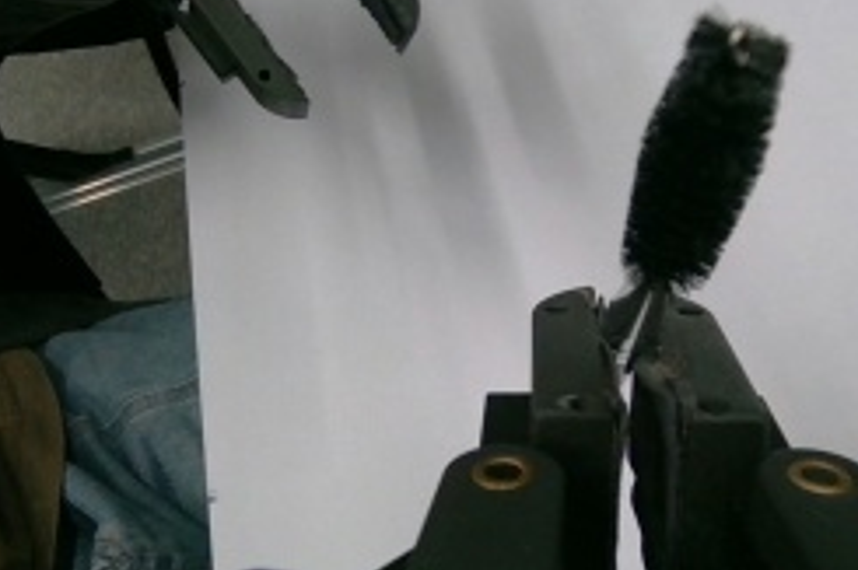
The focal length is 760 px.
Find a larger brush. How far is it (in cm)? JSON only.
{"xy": [702, 159], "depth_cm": 7.4}
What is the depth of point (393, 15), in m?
0.213
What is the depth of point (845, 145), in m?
0.264
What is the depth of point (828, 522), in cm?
6.3
